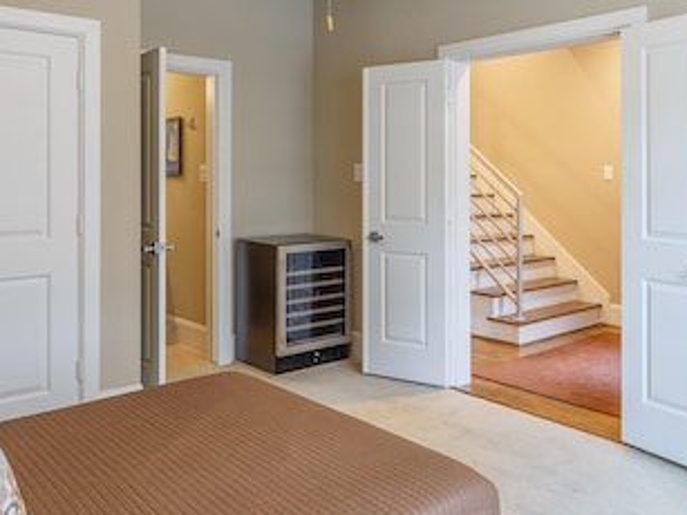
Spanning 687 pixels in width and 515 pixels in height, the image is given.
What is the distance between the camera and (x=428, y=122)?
4151 mm

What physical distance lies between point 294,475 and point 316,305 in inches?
122

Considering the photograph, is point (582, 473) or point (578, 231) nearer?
point (582, 473)

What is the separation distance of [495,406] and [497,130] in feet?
11.4

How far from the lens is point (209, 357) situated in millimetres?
5241

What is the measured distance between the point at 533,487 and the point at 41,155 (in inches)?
114

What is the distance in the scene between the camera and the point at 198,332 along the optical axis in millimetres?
5559

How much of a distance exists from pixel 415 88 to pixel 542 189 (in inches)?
97.1

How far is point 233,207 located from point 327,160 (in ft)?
2.67

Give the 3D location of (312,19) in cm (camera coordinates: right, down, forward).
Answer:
(-24, -192, 527)

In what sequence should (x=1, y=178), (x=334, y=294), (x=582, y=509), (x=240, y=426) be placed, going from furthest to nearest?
(x=334, y=294) → (x=1, y=178) → (x=582, y=509) → (x=240, y=426)

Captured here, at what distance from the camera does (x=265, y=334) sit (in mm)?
4828

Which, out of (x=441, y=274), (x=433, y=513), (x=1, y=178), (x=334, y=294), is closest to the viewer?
(x=433, y=513)

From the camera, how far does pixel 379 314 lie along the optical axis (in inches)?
181

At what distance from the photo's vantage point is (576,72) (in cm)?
569

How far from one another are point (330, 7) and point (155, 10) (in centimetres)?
128

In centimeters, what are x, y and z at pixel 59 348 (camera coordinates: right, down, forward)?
(-145, 45, 377)

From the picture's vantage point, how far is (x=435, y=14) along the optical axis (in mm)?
4222

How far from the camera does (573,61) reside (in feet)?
18.7

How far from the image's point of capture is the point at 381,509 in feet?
5.40

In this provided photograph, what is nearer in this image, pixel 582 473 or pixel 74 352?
pixel 582 473

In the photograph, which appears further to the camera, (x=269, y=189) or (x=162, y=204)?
(x=269, y=189)

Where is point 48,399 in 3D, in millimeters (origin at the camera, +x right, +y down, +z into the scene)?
(-1493, 711, 3773)
